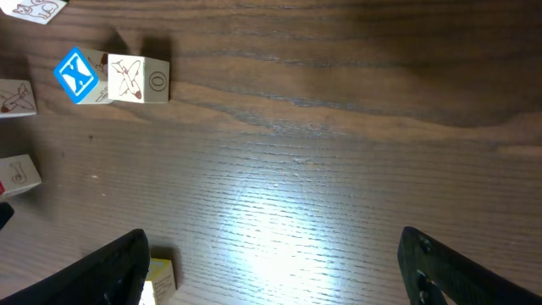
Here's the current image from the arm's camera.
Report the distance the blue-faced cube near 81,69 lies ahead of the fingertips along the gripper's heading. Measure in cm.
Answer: Around 12.3 centimetres forward.
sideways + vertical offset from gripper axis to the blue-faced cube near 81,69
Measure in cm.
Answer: It's 13.1 centimetres left and 4.5 centimetres up.
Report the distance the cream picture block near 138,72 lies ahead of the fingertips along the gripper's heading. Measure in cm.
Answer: Around 11.2 centimetres forward.
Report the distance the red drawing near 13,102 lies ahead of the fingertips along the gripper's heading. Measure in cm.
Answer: Around 15.2 centimetres forward.
